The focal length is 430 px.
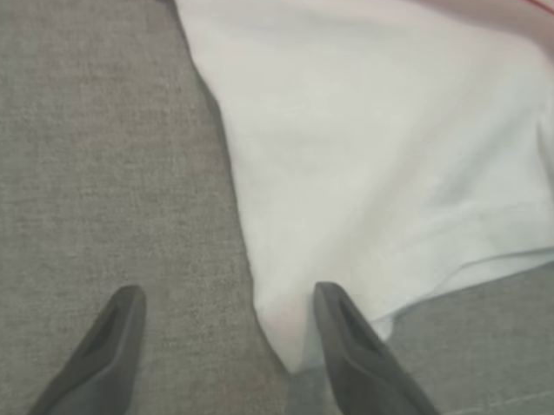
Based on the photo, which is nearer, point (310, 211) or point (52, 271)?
point (52, 271)

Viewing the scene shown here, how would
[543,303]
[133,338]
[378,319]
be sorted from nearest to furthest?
[133,338] < [378,319] < [543,303]

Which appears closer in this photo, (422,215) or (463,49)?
(422,215)

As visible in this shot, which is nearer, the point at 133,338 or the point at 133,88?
the point at 133,338

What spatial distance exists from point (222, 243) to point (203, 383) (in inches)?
1.40

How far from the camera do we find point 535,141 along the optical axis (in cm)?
13.8

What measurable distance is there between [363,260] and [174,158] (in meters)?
0.057

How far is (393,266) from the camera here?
11.3 centimetres

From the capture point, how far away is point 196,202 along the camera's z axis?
4.36 inches

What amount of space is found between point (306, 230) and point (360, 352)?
4.2 centimetres

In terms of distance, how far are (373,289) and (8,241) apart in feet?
0.297

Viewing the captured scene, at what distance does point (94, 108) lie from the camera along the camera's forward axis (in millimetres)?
112

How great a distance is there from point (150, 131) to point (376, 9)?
7.8 centimetres

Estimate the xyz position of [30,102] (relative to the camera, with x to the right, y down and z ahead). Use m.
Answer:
(-0.064, -0.027, 0.108)

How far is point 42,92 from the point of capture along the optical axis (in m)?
0.110

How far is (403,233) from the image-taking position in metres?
0.117

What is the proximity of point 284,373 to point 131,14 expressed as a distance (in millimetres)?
110

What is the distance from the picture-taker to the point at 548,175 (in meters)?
0.134

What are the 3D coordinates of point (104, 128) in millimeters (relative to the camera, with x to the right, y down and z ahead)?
(-45, -21, 111)

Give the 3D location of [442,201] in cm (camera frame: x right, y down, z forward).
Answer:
(4.6, -0.1, 12.3)

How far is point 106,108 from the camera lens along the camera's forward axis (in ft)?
0.371

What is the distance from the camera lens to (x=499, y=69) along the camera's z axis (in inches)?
5.45

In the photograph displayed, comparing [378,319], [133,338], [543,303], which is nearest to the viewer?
[133,338]
